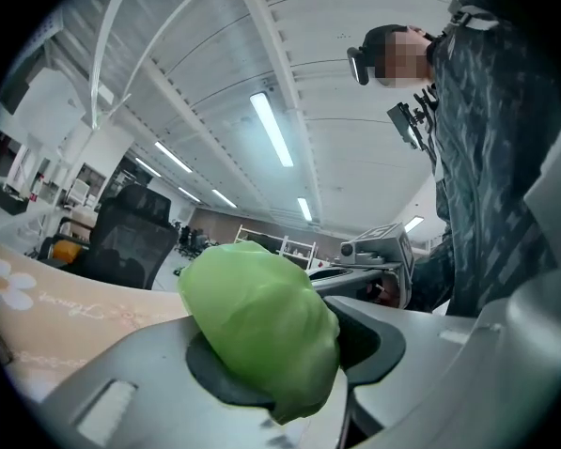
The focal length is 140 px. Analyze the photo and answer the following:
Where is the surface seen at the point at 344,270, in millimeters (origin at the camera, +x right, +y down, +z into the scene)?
(80, 59, 164)

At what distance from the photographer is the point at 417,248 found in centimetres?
326.1

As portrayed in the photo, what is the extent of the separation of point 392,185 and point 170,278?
4597 mm

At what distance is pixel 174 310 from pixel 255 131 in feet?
8.612

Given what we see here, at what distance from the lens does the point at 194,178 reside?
4.672 meters

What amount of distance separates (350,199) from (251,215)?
371.0 cm

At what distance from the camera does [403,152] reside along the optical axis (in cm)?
146.9

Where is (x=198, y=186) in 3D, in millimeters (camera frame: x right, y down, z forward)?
(-3209, -1479, 5088)

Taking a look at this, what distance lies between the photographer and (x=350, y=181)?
99.76 inches

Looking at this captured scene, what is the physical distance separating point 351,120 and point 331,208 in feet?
8.404

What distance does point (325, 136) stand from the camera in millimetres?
1840

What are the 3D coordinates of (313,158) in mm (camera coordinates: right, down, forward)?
(575, -1187, 2344)

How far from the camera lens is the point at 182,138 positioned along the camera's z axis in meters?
2.800

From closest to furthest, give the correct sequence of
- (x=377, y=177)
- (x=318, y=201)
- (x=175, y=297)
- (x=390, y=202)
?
1. (x=175, y=297)
2. (x=377, y=177)
3. (x=390, y=202)
4. (x=318, y=201)

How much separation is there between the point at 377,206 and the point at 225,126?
142.58 inches

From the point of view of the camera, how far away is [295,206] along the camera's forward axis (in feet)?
14.503

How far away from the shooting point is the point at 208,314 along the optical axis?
6.4 centimetres

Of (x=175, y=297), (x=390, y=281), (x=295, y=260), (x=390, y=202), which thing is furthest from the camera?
(x=295, y=260)

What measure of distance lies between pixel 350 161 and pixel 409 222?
1.873 meters

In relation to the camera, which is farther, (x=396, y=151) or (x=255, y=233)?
(x=255, y=233)

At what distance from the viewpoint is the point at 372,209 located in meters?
3.052

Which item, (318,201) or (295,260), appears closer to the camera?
(318,201)

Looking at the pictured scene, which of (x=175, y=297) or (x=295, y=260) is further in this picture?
(x=295, y=260)
